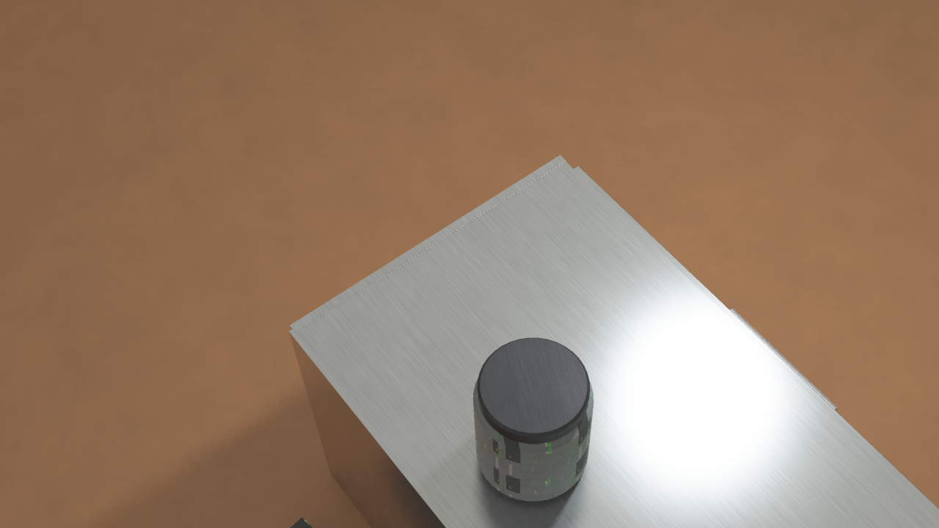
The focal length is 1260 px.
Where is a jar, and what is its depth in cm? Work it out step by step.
Pixel: (532, 419)
Opposite edges: (474, 419), (591, 419)
Span in pixels = 591 - 474 = 117 px
Real span: about 8.4 cm
Depth = focal length * real span / span in pixels = 1260 * 8.4 / 117 = 90.5 cm
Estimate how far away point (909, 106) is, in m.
1.54
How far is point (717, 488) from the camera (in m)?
0.96
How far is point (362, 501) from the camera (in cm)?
121.8
